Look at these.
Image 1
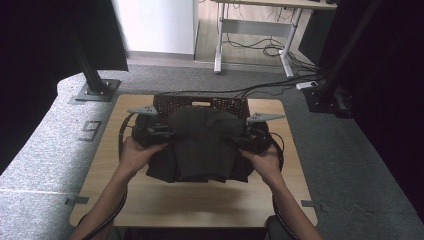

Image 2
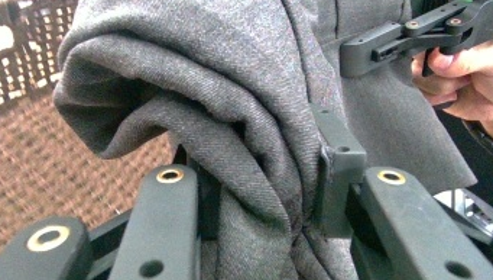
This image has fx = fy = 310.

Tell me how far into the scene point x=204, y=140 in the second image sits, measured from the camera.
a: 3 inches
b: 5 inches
a
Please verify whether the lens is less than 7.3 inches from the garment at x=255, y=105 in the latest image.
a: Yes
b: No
a
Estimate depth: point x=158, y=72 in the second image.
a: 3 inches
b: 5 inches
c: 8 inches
a
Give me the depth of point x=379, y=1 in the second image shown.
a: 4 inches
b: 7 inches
b
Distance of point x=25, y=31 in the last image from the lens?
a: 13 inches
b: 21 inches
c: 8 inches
a
